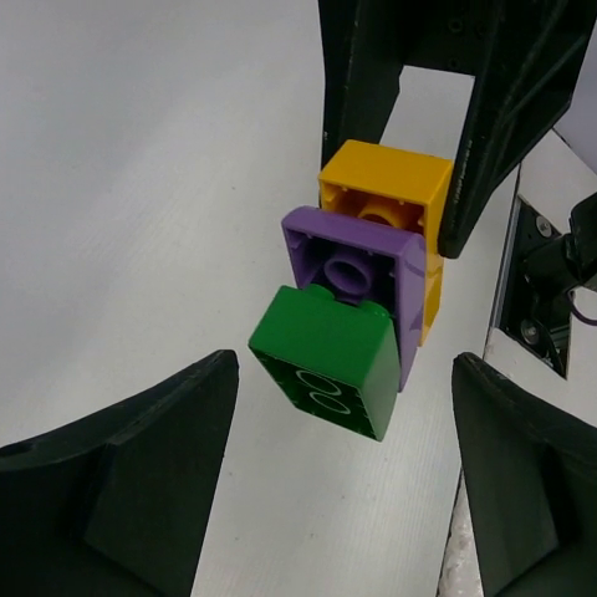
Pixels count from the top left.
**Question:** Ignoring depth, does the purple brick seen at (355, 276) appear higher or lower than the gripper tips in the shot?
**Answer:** higher

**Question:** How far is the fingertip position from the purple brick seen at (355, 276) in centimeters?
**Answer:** 3.6cm

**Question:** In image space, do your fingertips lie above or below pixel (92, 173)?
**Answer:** below

